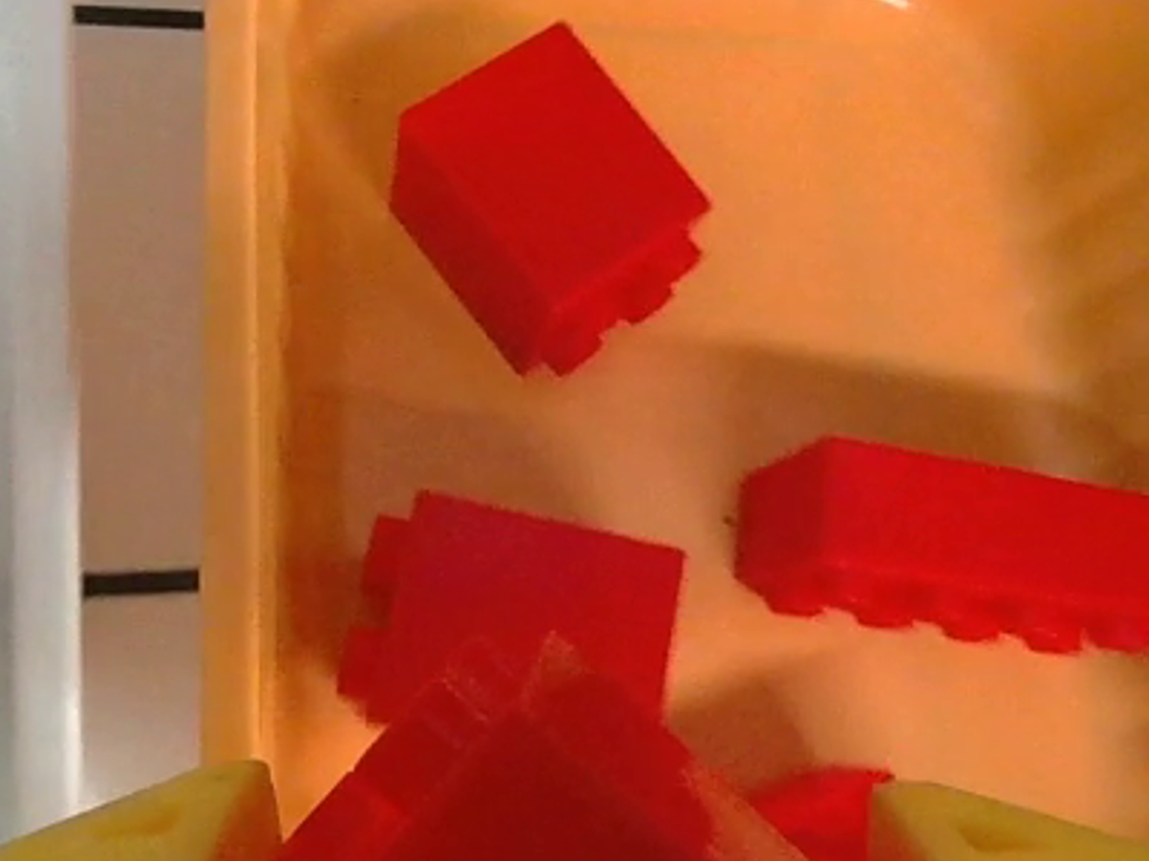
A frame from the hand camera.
- Looking at the red lego at [534, 188], how wide is it in centimetres?
- Best guess: 4.0 centimeters.
- For this photo, is the red lego at [534, 188] or the orange tray at [971, 4] closer to the camera?
- Should be the red lego.
